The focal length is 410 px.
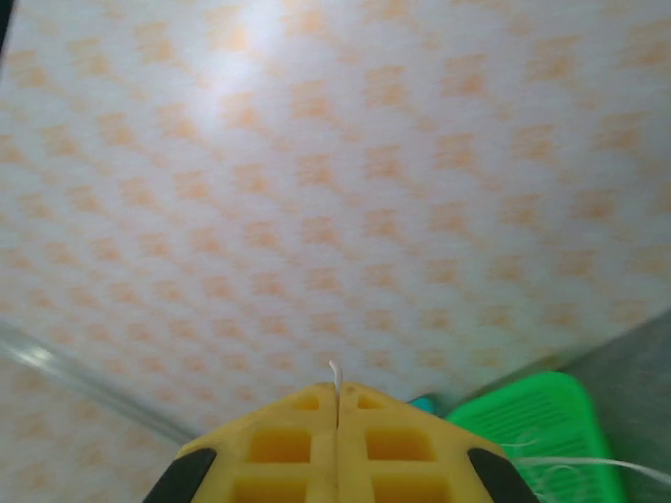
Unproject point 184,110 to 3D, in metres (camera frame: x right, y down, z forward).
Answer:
(-0.208, -0.184, 0.545)

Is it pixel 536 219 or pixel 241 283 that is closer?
pixel 536 219

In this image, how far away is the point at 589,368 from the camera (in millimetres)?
642

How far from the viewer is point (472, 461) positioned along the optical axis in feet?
0.198

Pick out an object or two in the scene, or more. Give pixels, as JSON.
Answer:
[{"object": "thin white cable", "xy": [338, 373]}]

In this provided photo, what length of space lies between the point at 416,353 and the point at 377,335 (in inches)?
3.07

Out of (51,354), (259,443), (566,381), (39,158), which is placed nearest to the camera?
(259,443)

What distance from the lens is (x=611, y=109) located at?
0.471 metres

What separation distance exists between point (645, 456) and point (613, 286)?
0.730 feet

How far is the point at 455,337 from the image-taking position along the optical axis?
690mm

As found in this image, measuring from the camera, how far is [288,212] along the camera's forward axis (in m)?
0.606

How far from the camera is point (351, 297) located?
674 mm

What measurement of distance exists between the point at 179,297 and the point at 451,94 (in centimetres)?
55.5

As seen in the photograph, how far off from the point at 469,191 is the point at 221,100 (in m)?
0.348

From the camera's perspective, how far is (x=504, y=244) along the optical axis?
1.917ft

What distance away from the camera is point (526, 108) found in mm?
484

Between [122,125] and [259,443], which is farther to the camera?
[122,125]

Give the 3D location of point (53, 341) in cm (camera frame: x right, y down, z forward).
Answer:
(-59.7, 19.5, 84.8)
